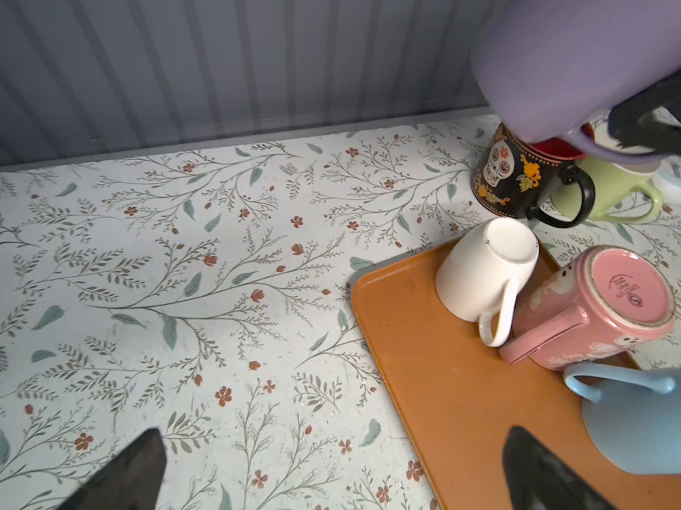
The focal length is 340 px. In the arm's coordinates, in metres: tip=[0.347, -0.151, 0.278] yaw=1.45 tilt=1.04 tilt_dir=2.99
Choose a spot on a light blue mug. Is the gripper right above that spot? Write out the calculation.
Light blue mug: pixel (668, 419)
Going straight down, the gripper lands at: (315, 475)
Error right in the image ≈ 0.286 m
Error up in the image ≈ 0.031 m
Image right, in the arm's axes = (cos(yaw), sin(yaw)) = (cos(1.45), sin(1.45)) = (0.121, 0.993)
Image up, in the arm's axes = (-sin(yaw), cos(yaw)) = (-0.993, 0.121)
Move = error right * image right + error up * image up = 0.286 * (0.121, 0.993) + 0.031 * (-0.993, 0.121) = (0.004, 0.288) m
New position = tip + move = (0.347, -0.151) + (0.004, 0.288) = (0.351, 0.137) m
Length of the move = sqrt(0.004^2 + 0.288^2) = 0.288 m
Lined up (within 0.02 m)? 0.288 >= 0.02, so no
